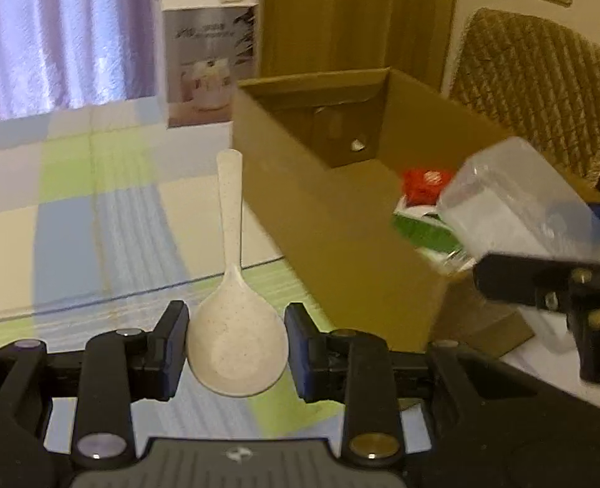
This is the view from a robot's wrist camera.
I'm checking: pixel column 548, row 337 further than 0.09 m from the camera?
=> Yes
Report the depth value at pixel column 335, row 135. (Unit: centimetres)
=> Roughly 56.1 cm
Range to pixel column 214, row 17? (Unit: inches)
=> Roughly 22.5 in
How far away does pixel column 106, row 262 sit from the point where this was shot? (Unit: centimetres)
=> Roughly 41.6 cm
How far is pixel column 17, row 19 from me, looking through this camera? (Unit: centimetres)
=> Roughly 115.7 cm
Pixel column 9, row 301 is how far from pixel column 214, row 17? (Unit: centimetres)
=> Roughly 44.6 cm
